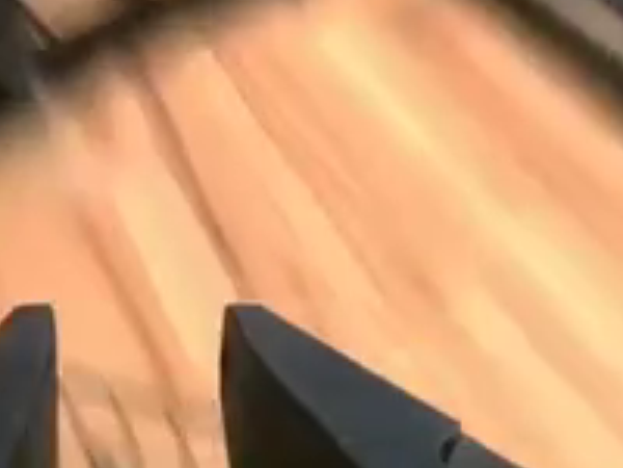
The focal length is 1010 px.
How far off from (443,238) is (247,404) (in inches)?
20.48

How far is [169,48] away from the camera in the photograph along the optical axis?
0.80 m

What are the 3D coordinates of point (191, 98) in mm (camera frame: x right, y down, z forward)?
(-89, -100, 750)

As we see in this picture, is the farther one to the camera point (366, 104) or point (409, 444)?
point (366, 104)

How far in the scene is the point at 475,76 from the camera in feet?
2.30

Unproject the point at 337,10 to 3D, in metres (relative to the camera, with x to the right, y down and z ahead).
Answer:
(0.017, -0.168, 0.782)

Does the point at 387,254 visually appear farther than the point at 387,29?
No

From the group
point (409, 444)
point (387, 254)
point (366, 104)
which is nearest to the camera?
point (409, 444)

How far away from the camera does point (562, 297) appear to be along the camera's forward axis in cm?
57.2

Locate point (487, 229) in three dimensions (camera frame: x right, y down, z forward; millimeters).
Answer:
(94, -4, 612)

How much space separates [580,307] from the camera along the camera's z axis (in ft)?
1.86

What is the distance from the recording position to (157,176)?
699 mm

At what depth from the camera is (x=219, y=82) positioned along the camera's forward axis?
75.5 centimetres

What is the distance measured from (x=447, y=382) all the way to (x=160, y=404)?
15.2cm

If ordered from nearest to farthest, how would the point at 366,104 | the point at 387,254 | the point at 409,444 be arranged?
the point at 409,444 < the point at 387,254 < the point at 366,104

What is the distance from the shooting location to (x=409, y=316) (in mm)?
581

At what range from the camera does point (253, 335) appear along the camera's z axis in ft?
0.33

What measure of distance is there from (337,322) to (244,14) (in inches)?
12.61

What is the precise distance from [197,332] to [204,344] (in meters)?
0.01

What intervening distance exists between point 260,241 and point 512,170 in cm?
15.2

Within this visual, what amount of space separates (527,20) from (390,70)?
9.4 cm

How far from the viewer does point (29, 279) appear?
65.6cm
